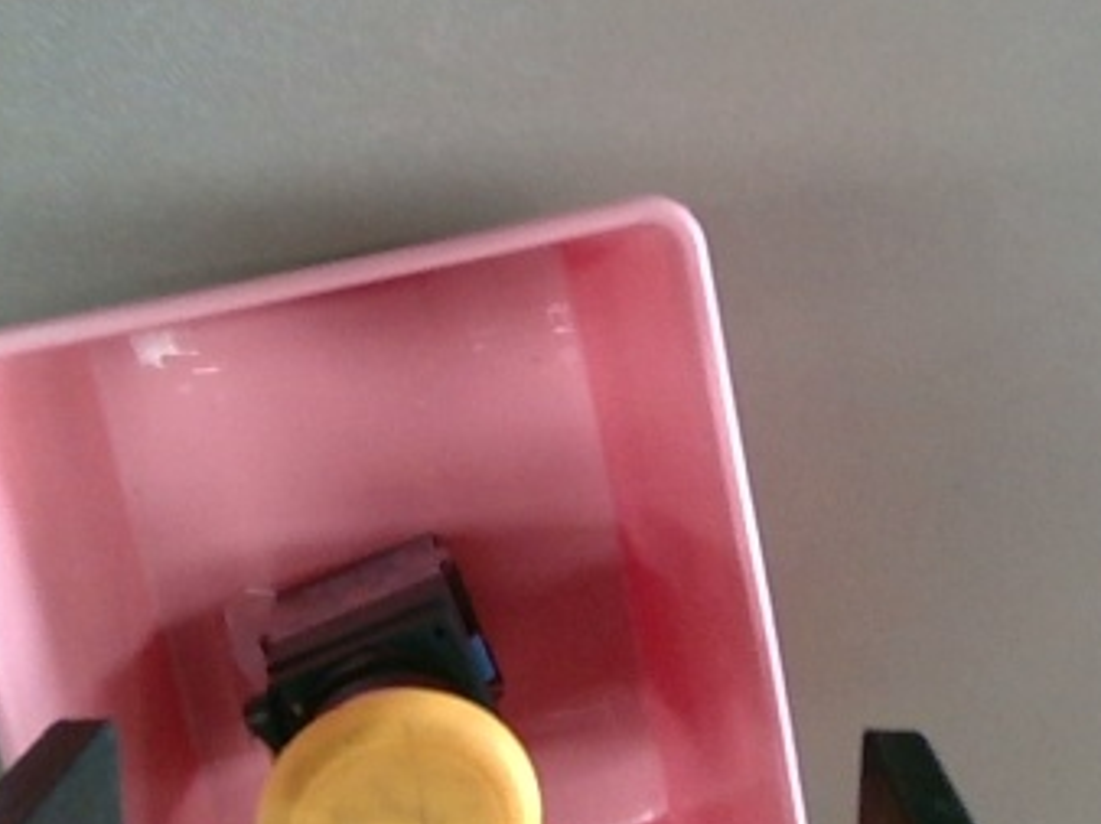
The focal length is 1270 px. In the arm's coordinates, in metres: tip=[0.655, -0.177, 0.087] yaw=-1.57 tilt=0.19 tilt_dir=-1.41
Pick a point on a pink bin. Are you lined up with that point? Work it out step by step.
Pink bin: pixel (138, 467)
Going straight down, the gripper lands at: (489, 720)
Offset right in the image ≈ -0.057 m
Offset up in the image ≈ 0.023 m
Image right, in the arm's axes = (cos(yaw), sin(yaw)) = (cos(-1.57), sin(-1.57)) = (0.001, -1.000)
Image up, in the arm's axes = (-sin(yaw), cos(yaw)) = (1.000, 0.001)
Move = offset right · image right + offset up · image up = -0.057 · (0.001, -1.000) + 0.023 · (1.000, 0.001) = (0.023, 0.057) m
Goal = tip + move = (0.655, -0.177) + (0.023, 0.057) = (0.678, -0.120) m
Length of the move = √(0.023² + 0.057²) = 0.061 m
Lined up (within 0.02 m)? 0.061 ≥ 0.02, so no
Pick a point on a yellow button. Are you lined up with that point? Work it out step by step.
Yellow button: pixel (399, 809)
Going straight down, the gripper lands at: (489, 720)
Offset right in the image ≈ -0.013 m
Offset up in the image ≈ -0.010 m
Image right, in the arm's axes = (cos(yaw), sin(yaw)) = (cos(-1.57), sin(-1.57)) = (0.001, -1.000)
Image up, in the arm's axes = (-sin(yaw), cos(yaw)) = (1.000, 0.001)
Move = offset right · image right + offset up · image up = -0.013 · (0.001, -1.000) + (-0.010) · (1.000, 0.001) = (-0.010, 0.013) m
Goal = tip + move = (0.655, -0.177) + (-0.010, 0.013) = (0.645, -0.164) m
Length of the move = √((-0.010)² + 0.013²) = 0.016 m
Lined up (within 0.02 m)? 0.016 < 0.02, so yes
